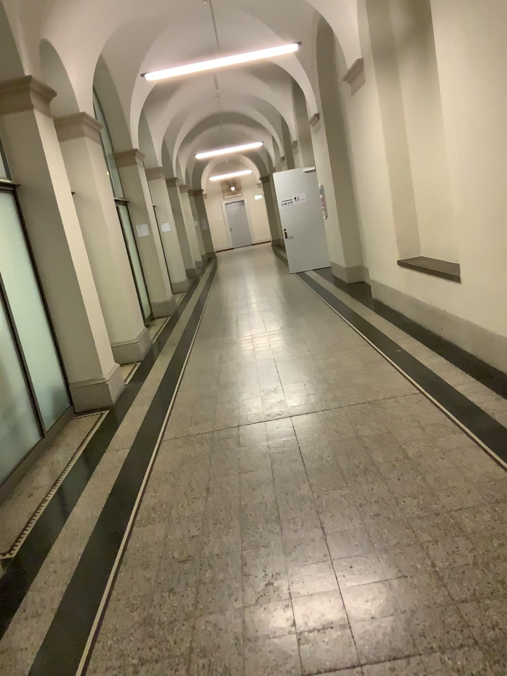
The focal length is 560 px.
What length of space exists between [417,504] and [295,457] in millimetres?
957

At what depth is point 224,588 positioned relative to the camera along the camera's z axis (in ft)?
7.89

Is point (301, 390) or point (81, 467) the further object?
point (301, 390)

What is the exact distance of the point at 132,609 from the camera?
94.0 inches

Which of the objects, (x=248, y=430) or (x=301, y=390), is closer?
(x=248, y=430)

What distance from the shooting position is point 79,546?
9.74 ft

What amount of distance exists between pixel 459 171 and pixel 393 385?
5.71ft

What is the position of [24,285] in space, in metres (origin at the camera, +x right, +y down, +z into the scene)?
(-1.94, -0.39, 4.75)

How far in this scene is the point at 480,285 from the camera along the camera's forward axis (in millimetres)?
4570

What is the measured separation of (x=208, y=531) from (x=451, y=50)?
3653 millimetres

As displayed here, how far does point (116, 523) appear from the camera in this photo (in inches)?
124

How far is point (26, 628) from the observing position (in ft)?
7.81

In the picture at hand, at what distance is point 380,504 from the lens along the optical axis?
2.81 meters

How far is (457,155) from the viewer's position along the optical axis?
4293 mm

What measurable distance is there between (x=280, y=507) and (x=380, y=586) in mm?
837

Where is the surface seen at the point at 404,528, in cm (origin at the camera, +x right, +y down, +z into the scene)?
(70, 91, 257)

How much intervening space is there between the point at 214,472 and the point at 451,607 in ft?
5.83

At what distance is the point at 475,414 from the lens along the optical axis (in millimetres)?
3639

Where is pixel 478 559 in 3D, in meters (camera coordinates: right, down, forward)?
(0.92, 0.93, 2.27)

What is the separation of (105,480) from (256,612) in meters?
1.81
